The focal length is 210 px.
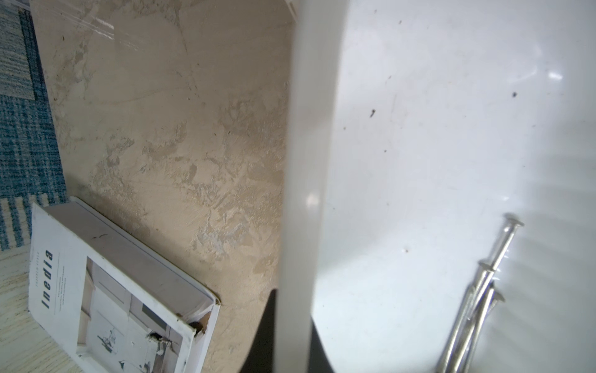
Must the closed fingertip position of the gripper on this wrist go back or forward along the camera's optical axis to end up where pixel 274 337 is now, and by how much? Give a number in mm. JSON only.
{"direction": "back", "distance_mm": 29}

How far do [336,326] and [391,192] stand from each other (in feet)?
0.270

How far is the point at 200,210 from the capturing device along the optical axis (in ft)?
0.749

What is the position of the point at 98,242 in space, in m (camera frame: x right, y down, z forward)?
(-0.225, 0.066, 0.243)

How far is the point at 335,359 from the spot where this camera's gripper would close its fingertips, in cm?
7.2

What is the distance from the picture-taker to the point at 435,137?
0.341 feet

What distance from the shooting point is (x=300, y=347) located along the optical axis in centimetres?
6.4

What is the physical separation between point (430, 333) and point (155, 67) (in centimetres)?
33.0

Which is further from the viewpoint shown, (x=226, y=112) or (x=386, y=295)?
(x=226, y=112)

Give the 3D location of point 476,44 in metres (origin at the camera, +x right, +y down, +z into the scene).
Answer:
(0.085, -0.059, 0.095)

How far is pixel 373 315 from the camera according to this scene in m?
0.127

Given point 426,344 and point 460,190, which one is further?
point 426,344

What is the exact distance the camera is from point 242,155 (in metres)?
0.204

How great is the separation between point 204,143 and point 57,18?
0.286 meters

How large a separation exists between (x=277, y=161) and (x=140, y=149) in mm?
177

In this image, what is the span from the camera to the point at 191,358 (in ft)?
0.695

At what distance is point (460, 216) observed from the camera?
0.116m

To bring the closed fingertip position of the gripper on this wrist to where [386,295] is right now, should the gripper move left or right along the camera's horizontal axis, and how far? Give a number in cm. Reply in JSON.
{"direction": "right", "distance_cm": 5.6}

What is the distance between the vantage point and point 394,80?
3.83 inches

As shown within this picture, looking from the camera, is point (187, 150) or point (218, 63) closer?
point (218, 63)

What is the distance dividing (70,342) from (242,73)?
38.6 cm

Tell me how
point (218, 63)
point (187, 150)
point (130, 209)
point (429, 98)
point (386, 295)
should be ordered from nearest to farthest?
point (429, 98)
point (386, 295)
point (218, 63)
point (187, 150)
point (130, 209)

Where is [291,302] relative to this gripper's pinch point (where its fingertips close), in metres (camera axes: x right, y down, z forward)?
(0.000, 0.035, 0.063)

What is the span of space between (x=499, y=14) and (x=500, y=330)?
0.167 meters

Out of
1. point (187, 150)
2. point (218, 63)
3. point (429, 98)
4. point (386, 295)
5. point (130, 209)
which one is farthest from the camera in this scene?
point (130, 209)

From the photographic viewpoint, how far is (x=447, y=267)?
12.4 cm

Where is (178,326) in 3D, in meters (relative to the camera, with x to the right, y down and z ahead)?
(-0.105, 0.126, 0.195)
